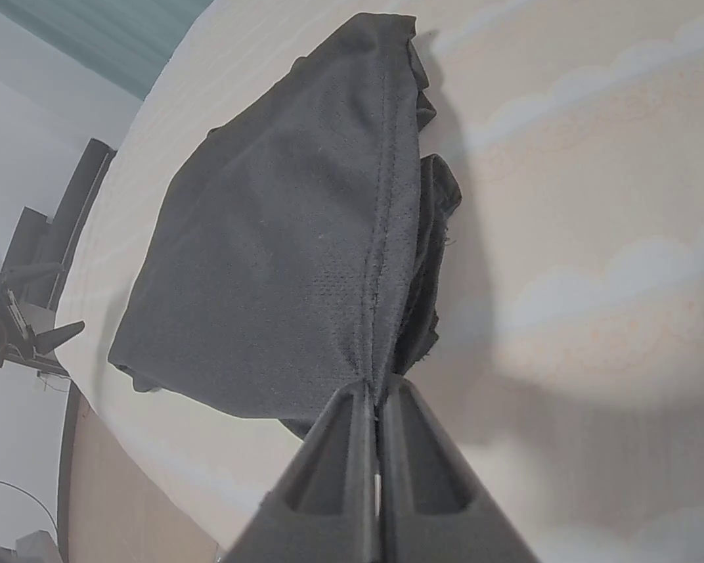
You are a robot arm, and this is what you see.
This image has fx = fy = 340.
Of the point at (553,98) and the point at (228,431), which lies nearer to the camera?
point at (553,98)
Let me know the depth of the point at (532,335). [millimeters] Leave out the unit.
100
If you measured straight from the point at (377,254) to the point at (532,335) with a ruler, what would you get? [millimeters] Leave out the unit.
58
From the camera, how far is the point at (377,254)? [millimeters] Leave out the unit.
121
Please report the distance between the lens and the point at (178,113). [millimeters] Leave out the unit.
527
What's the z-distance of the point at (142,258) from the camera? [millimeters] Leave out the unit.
390
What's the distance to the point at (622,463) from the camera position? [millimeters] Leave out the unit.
74
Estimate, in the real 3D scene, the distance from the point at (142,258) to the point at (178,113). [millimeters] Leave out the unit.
307
